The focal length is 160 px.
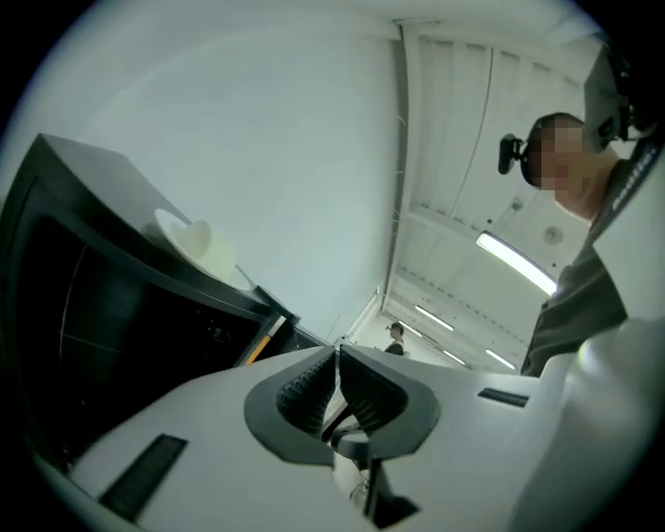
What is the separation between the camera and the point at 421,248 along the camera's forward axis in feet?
8.319

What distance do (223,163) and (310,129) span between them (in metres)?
0.453

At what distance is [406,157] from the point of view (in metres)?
1.355

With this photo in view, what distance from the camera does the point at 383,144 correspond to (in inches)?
45.38

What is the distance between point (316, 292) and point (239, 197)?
3.535ft

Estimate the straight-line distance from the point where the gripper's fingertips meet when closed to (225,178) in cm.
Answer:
68.3

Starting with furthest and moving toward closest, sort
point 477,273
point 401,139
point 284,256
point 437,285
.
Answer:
point 437,285 > point 477,273 > point 401,139 > point 284,256

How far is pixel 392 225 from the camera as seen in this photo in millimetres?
2296

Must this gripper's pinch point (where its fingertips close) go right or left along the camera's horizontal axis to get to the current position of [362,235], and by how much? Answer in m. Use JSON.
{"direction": "right", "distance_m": 0.284}

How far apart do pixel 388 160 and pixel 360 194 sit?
0.542m

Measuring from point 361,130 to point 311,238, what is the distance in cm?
84.4

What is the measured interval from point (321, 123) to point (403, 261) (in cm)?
305.1

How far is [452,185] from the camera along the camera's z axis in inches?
54.59

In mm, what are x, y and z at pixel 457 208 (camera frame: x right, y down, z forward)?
(1480, -713, 1542)

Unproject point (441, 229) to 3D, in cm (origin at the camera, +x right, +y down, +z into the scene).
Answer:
(135.4, -48.9, 175.1)

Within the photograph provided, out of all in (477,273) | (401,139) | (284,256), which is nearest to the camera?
(284,256)

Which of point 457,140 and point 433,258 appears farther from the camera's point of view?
point 433,258

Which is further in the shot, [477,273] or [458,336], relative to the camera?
[458,336]

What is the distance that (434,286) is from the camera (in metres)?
3.054

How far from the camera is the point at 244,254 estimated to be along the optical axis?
2.342 ft

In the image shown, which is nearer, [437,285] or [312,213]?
[312,213]

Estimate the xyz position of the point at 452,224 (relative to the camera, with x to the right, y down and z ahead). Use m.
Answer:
(1.478, -0.534, 1.669)

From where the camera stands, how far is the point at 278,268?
952 mm

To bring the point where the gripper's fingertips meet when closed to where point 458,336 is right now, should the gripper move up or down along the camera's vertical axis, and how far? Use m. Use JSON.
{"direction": "down", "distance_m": 1.868}

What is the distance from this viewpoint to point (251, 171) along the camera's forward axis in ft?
1.792

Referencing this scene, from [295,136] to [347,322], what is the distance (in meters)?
2.904

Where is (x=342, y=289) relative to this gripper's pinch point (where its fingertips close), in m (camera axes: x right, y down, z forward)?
(0.085, 0.223, 1.831)
